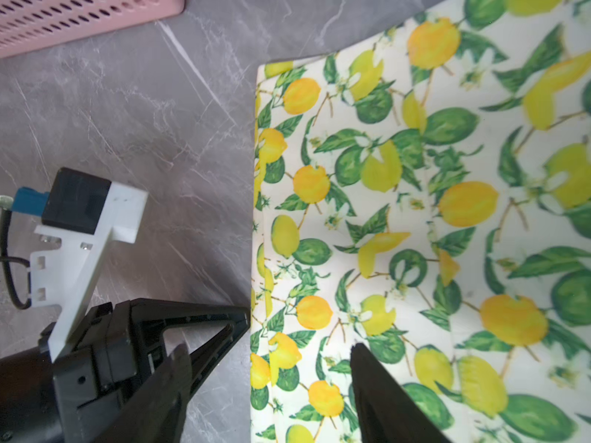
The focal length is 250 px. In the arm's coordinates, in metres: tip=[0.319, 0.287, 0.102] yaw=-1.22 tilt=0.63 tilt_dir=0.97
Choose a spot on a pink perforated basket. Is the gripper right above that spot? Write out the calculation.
Pink perforated basket: at (50, 23)
Spot straight below the gripper: (313, 299)
Offset right in the image ~ -0.259 m
Offset up in the image ~ 0.236 m
Image right, in the arm's axes = (cos(yaw), sin(yaw)) = (cos(-1.22), sin(-1.22)) = (0.344, -0.939)
Image up, in the arm's axes = (-sin(yaw), cos(yaw)) = (0.939, 0.344)
Move = offset right * image right + offset up * image up = -0.259 * (0.344, -0.939) + 0.236 * (0.939, 0.344) = (0.133, 0.324) m
New position = tip + move = (0.319, 0.287) + (0.133, 0.324) = (0.452, 0.611) m
Distance to move = sqrt(0.133**2 + 0.324**2) = 0.350 m
Lined up (within 0.02 m)? 0.350 >= 0.02, so no
